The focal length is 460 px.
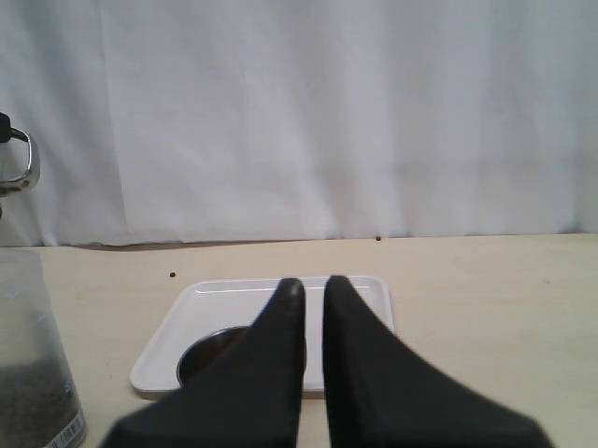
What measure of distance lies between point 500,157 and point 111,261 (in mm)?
607

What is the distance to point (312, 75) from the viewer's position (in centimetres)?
63.4

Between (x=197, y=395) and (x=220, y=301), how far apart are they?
1.754 ft

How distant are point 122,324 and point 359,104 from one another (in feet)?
1.379

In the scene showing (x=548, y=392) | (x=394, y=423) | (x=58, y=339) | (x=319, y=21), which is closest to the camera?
(x=394, y=423)

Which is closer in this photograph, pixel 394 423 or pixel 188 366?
pixel 394 423

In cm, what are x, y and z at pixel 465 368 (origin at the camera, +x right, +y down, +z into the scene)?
(15.8, 15.5, 43.9)

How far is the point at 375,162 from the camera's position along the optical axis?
678mm

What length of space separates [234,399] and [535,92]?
663 millimetres

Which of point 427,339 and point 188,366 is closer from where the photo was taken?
point 188,366

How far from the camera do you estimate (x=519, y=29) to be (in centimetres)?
58.6

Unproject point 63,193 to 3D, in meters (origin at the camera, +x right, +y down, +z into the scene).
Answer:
(-0.389, -0.018, 0.766)

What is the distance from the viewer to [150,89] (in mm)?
664

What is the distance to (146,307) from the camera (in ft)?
1.946

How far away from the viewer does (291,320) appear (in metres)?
0.092

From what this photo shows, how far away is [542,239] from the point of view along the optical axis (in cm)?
68.3

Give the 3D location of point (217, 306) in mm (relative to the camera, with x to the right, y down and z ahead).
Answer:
(-101, 127, 572)

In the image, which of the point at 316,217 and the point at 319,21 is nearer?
the point at 319,21

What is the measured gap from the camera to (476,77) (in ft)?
2.016

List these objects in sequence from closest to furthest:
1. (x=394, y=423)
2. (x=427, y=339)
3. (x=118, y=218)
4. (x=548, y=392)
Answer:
(x=394, y=423)
(x=548, y=392)
(x=427, y=339)
(x=118, y=218)

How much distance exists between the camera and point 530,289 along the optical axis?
56.0 centimetres

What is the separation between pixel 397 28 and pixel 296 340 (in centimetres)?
58.6

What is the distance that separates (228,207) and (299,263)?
0.499 feet
